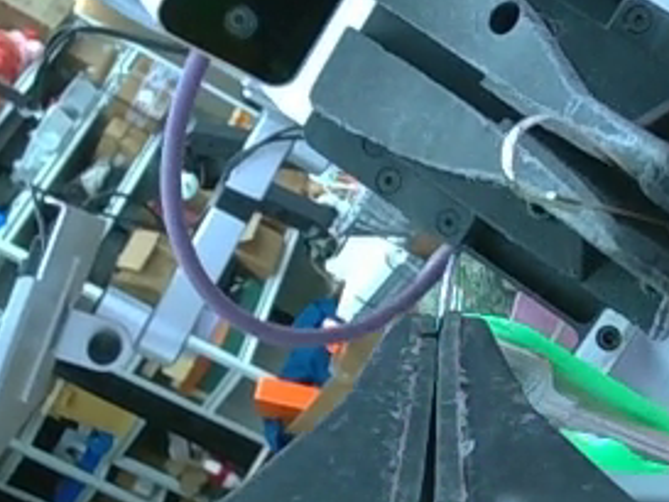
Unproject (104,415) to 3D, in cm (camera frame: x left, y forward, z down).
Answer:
(99.7, 479.4, 71.9)

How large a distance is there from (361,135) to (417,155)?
0.064ft

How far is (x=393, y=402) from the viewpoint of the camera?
10.6 cm

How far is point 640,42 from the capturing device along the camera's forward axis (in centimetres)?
22.9

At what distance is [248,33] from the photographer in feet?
0.881

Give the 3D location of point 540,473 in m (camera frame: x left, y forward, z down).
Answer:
(-0.017, 0.088, 0.019)

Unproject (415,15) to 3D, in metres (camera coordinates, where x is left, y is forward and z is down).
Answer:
(-0.018, 0.231, -0.052)

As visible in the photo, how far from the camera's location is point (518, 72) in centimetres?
20.2

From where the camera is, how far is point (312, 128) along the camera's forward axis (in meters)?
0.257

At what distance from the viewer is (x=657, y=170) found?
0.151 metres

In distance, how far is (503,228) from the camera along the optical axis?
23.2cm

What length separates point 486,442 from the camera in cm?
9.5

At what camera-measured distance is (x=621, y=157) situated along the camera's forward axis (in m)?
0.161
